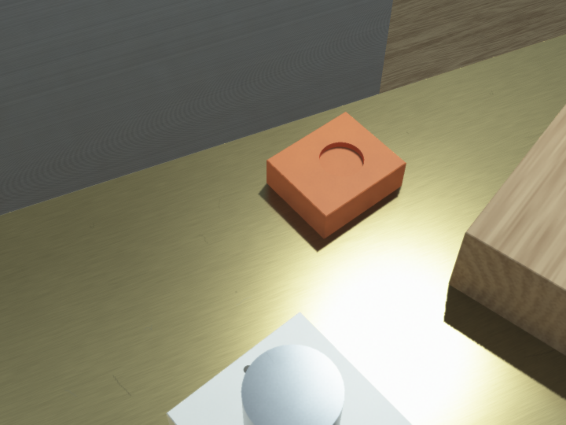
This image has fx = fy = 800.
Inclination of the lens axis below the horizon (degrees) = 53
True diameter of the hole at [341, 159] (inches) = 1.1
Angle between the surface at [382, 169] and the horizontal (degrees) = 0
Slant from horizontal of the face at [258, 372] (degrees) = 0
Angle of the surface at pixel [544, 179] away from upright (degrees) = 90
